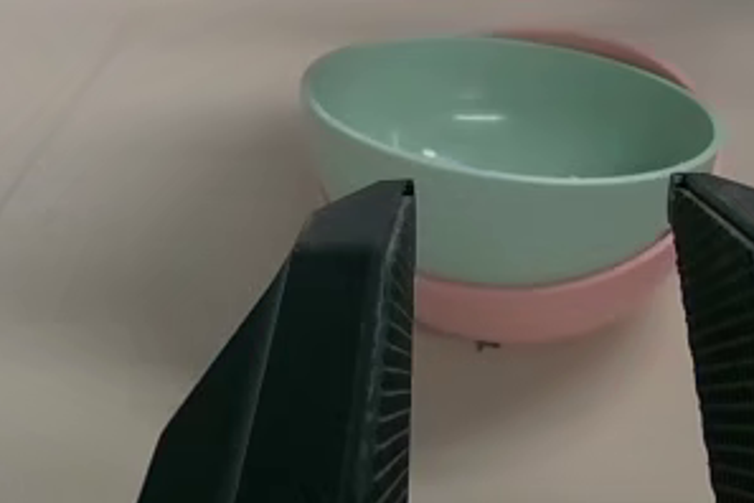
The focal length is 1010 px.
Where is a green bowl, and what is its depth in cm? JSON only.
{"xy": [539, 151], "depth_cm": 34.9}
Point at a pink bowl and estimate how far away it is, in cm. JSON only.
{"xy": [572, 308], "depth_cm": 27.8}
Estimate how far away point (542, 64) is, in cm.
35.2
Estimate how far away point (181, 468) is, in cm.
6.2
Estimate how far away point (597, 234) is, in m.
0.263
